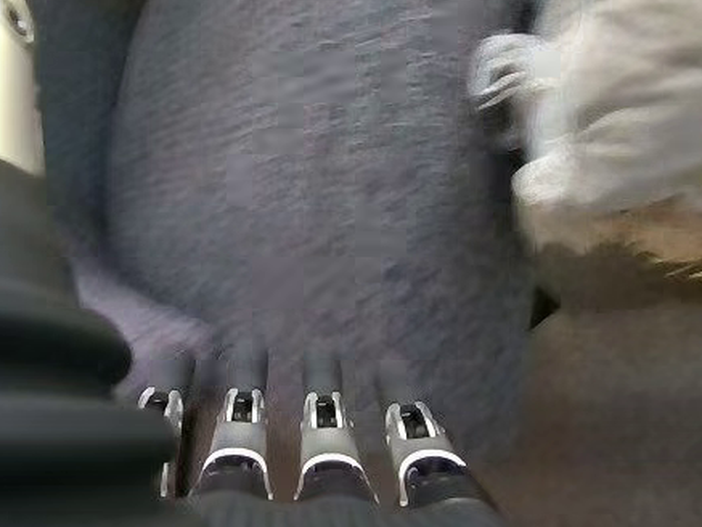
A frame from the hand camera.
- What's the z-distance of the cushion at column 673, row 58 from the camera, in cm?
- Maybe 27.3 cm.
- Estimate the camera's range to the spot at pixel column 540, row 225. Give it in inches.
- That's 12.4 in.
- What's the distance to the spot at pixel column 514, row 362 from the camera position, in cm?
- Approximately 34.5 cm.
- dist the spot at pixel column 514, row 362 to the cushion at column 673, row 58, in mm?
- Somewhere around 184 mm.
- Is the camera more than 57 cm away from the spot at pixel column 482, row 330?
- No.
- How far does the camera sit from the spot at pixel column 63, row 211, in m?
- The depth is 0.591 m.
